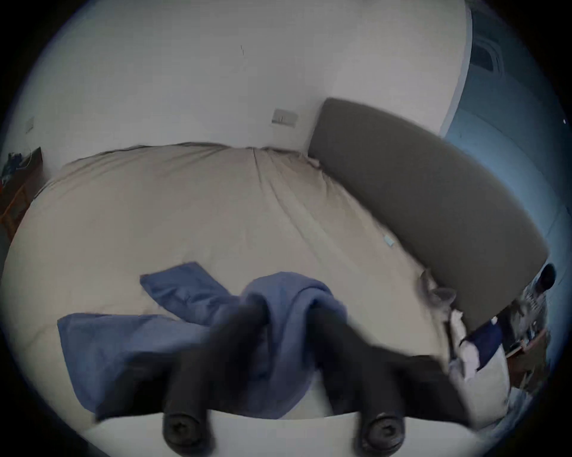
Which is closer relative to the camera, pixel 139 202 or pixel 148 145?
pixel 139 202

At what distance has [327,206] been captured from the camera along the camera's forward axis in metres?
0.695

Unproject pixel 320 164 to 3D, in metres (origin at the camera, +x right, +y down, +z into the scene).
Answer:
(0.235, -0.448, 1.094)

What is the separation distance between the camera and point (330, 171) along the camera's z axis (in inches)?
39.88

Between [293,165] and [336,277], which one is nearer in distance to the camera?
[336,277]

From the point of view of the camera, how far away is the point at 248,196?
0.591 m

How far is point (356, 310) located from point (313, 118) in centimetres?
123.4

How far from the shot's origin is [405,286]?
456 millimetres

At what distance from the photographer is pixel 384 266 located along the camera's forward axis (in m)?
0.501

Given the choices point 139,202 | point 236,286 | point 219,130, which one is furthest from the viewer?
point 219,130

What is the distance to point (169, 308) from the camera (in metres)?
0.243

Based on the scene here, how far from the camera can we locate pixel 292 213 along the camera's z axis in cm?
58.2

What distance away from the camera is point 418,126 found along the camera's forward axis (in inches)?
18.84

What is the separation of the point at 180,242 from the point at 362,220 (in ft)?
2.233

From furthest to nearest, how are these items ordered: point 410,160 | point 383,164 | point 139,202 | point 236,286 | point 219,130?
point 219,130 → point 383,164 → point 410,160 → point 139,202 → point 236,286

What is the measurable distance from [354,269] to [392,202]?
0.414m

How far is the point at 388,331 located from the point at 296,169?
879mm

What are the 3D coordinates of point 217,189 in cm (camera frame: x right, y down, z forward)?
(-25.2, -14.6, 57.5)

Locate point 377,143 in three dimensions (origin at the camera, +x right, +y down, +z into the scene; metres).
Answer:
(0.447, -0.418, 0.684)

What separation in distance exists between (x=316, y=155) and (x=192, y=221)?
0.987m

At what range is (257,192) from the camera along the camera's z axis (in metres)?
0.628

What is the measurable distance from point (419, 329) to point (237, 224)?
0.625 m

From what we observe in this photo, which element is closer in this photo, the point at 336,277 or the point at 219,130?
the point at 336,277
